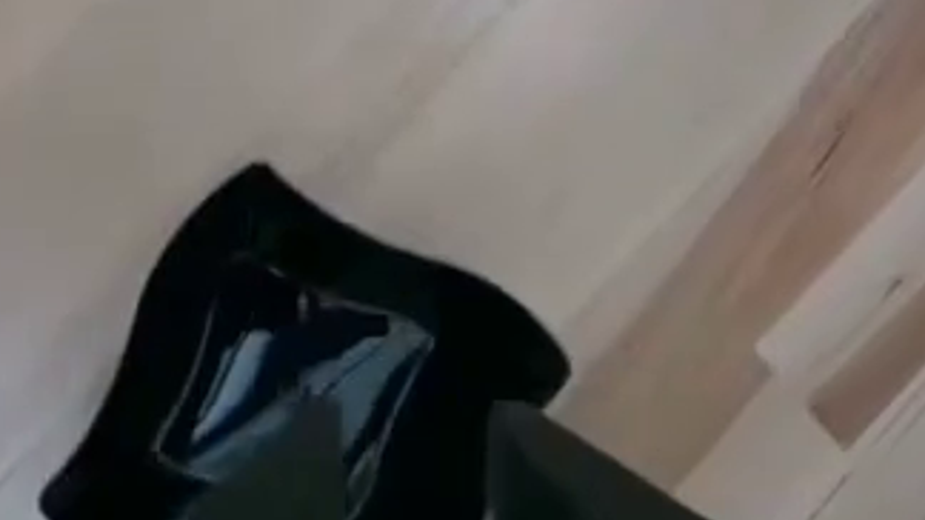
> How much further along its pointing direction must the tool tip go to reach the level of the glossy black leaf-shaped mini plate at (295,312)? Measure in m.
about 0.082 metres
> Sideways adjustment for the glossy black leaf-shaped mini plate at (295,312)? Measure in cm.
left by 2.1 centimetres
